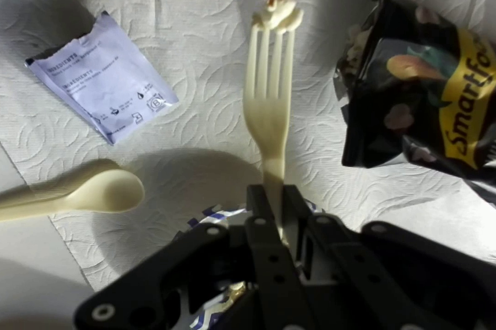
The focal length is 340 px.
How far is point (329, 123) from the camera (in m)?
0.25
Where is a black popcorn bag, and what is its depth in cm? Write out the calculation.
Location: (422, 84)
Edge pixels: (413, 163), (456, 26)
Span in pixels = sqrt((456 - 413)^2 + (163 - 26)^2) = 144 px
Actual span: about 8.6 cm
Depth = focal length * actual span / span in pixels = 340 * 8.6 / 144 = 20.3 cm
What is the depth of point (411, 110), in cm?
20.9
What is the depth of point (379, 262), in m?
0.10
